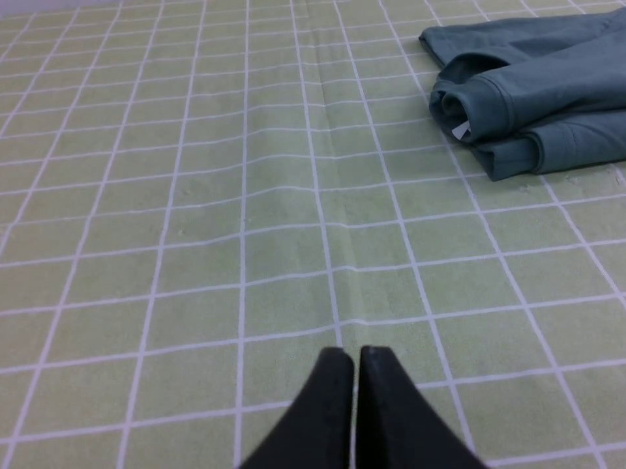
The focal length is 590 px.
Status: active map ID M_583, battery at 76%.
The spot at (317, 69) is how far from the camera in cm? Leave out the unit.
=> 52.3
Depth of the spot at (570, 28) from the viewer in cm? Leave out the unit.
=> 45.9
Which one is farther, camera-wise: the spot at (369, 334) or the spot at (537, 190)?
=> spot at (537, 190)
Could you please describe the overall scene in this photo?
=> The photo looks down at a pale green surface marked with a grid of light lines, like tiles. A folded dark blue-grey piece of fabric lies in the upper right, and a dark, blurry shape intrudes at the bottom edge. The rest of the surface is empty.
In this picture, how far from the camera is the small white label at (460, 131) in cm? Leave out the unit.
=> 39.4
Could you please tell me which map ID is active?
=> M_583
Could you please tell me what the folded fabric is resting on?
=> A pale green surface with grid lines
